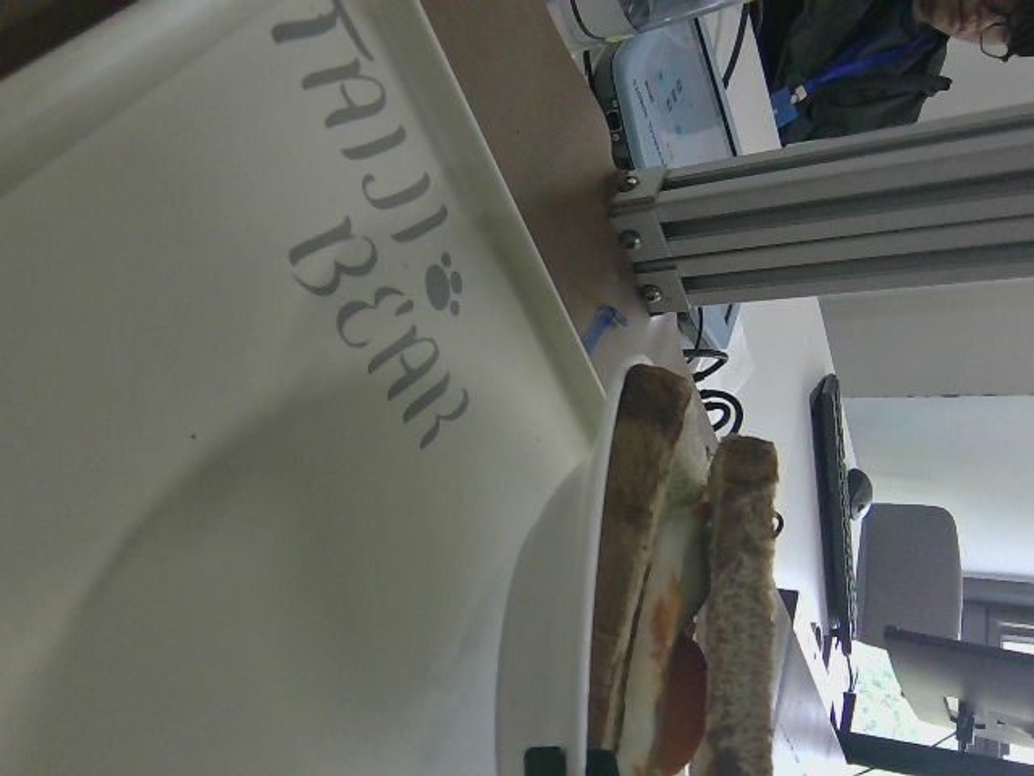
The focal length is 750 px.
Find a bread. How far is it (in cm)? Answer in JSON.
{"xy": [737, 616], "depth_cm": 18.6}
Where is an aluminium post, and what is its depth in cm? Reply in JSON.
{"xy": [808, 210], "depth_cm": 32.1}
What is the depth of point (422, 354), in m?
0.237
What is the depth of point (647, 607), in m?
0.190
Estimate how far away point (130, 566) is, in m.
0.155
